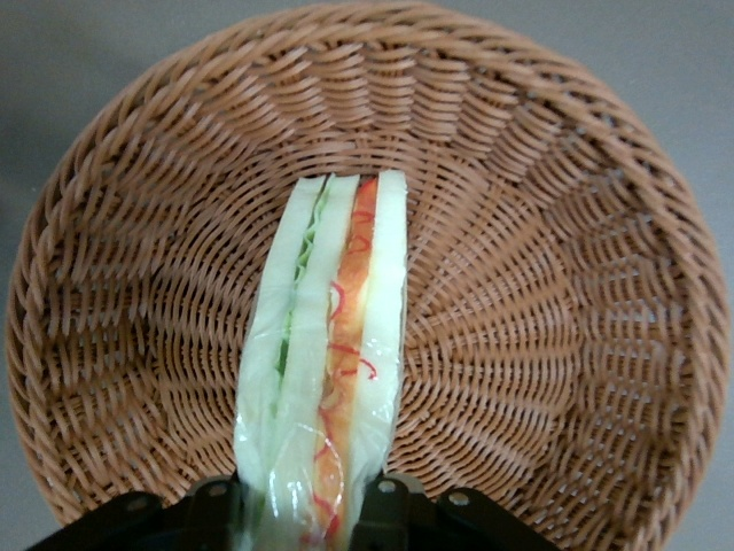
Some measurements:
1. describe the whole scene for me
A sandwich in clear plastic wrap is at the black gripper's jaws, seen from above over a round brown wicker basket. The sandwich shows pale bread with a green layer and an orange-red layer. The basket sits on a plain grey surface.
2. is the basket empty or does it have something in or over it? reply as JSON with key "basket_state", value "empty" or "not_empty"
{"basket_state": "not_empty"}
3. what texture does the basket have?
woven wicker, with a braided rim
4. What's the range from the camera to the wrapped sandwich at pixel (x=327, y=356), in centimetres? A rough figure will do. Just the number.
14
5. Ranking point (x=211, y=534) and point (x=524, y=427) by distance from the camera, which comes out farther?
point (x=524, y=427)
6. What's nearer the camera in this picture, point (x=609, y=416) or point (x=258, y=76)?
point (x=258, y=76)
